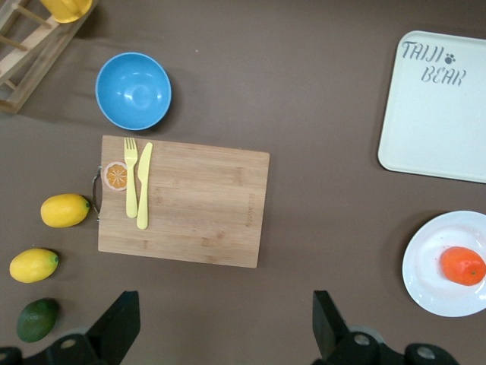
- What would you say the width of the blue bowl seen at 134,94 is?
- 5.3 in.
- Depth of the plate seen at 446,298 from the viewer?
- 24.2 in.
